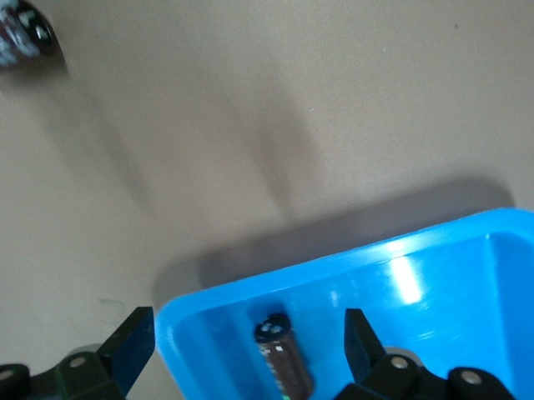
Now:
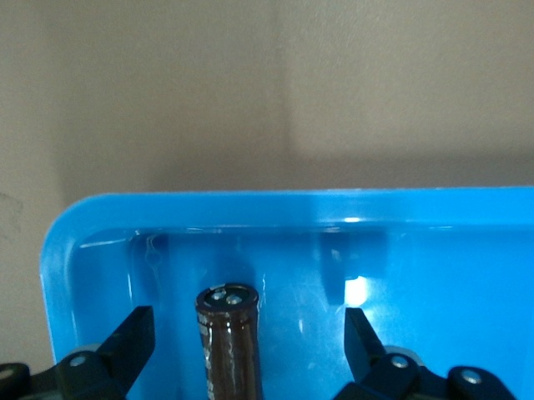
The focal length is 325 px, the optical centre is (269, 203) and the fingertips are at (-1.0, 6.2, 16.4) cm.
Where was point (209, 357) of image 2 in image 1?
[271, 367]
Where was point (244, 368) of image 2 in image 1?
[296, 367]
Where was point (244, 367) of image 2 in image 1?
[295, 367]
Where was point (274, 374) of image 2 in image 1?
[318, 359]
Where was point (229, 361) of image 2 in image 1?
[284, 366]
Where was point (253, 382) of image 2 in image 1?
[304, 373]
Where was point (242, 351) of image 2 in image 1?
[291, 358]
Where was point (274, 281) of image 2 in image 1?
[301, 305]
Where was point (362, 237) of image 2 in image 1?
[362, 271]
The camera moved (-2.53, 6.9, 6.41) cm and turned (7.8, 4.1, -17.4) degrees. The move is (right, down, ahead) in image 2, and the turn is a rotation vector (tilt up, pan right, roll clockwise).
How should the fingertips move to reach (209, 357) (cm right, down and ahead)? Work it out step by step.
Same point in image 1: (271, 367)
Lens distortion: small
Corrected for the turn = (271, 367) rotated by (-7.8, -4.1, 17.4) degrees = (186, 416)
Shift in y = 416 − 357 = 59 px
Pixels from centre = 416 − 203 = 213 px
Depth = (focal length × move down − pixels from centre × move ahead) / shift = (325 × 6.9 − 213 × 6.41) / 59 = (2242.5 − 1365.33) / 59 = 877.17 / 59 = 14.9 cm
Right of the camera = (x − centre x) × depth / focal length = (209 − 269) × 14.9 / 325 = -2.8 cm
Down from the camera = (y − centre y) × depth / focal length = (357 − 203) × 14.9 / 325 = 7.1 cm
From the fingertips = (right, down, depth) − fingertips = (-2.8, 7.1, 14.9) − (-1.0, 6.2, 16.4) = (-1.8, 0.9, -1.5) cm
Would the fingertips close on that exact spot? yes
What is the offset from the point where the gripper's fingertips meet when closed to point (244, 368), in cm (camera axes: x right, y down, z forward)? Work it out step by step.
Same point in image 1: (296, 367)
Lens distortion: small
Corrected for the turn = (296, 367) rotated by (-7.8, -4.1, 17.4) degrees = (213, 424)
Shift in y = 424 − 368 = 56 px
Pixels from centre = 424 − 203 = 221 px
Depth = (focal length × move down − pixels from centre × move ahead) / shift = (325 × 6.9 − 221 × 6.41) / 56 = (2242.5 − 1416.61) / 56 = 825.89 / 56 = 14.7 cm
Right of the camera = (x − centre x) × depth / focal length = (244 − 269) × 14.7 / 325 = -1.1 cm
Down from the camera = (y − centre y) × depth / focal length = (368 − 203) × 14.7 / 325 = 7.5 cm
From the fingertips = (right, down, depth) − fingertips = (-1.1, 7.5, 14.7) − (-1.0, 6.2, 16.4) = (-0.1, 1.3, -1.7) cm
Would the fingertips close on that exact spot? maybe
